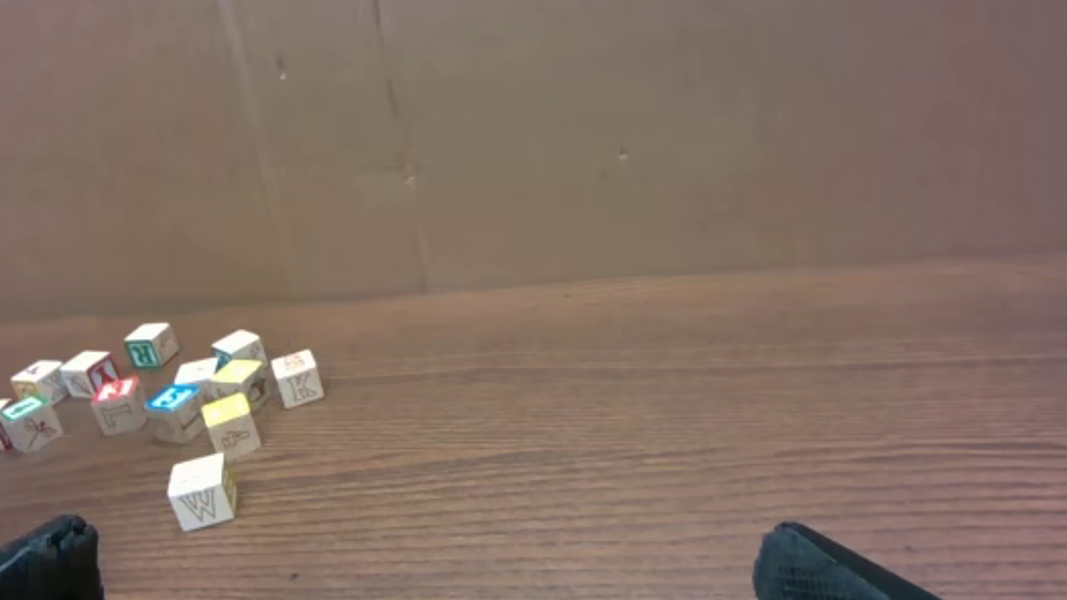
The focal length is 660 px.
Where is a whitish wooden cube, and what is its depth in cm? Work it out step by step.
Position in the image: (202, 481)
Edge pixels: (194, 461), (211, 524)
Size in pixels = √((211 - 194)² + (524 - 461)²) = 65 px
Actual size ≈ 3.8 cm
Depth = focal length × actual size / size in pixels = 660 × 3.8 / 65 = 38.6 cm
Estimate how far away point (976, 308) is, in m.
0.473
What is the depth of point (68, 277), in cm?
75.4
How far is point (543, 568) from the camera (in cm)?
32.4
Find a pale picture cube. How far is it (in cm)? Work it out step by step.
Position in the image: (293, 367)
Edge pixels: (290, 354), (304, 400)
Size in pixels = √((304 - 290)² + (400 - 354)²) = 48 px
Actual size ≈ 3.7 cm
Depth = focal length × actual size / size in pixels = 660 × 3.7 / 48 = 50.9 cm
